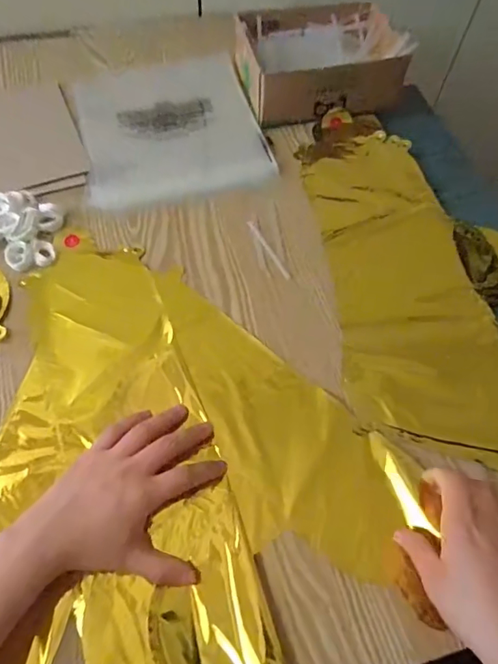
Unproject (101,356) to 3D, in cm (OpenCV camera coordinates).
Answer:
(-13.4, 2.2, 43.6)

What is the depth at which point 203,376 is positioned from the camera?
1.406 feet

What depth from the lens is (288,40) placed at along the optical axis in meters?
0.60

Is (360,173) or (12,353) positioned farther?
(360,173)

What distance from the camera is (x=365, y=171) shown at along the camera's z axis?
0.56 m

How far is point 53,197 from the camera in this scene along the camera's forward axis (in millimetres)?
523

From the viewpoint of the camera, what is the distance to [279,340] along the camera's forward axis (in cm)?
45.4

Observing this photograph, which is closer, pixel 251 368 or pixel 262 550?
pixel 262 550

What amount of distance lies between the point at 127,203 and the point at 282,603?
0.42m

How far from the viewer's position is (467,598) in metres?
0.30

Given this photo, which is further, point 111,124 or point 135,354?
point 111,124

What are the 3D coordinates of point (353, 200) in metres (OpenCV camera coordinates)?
(0.119, -0.149, 0.542)

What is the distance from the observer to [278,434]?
1.343 feet

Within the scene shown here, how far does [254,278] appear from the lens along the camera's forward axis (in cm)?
48.3

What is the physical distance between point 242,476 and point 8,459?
191mm

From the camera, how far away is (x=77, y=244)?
1.625 ft

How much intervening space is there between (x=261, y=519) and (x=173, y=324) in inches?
7.39

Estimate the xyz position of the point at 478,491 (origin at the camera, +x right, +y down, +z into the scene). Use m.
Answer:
(0.162, 0.113, 0.338)

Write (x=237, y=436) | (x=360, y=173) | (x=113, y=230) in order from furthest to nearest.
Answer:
(x=360, y=173) > (x=113, y=230) > (x=237, y=436)

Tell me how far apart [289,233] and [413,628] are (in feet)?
1.21

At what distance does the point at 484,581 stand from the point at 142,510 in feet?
0.75

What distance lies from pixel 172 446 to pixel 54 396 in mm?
118

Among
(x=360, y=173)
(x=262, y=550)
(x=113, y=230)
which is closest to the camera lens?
(x=262, y=550)
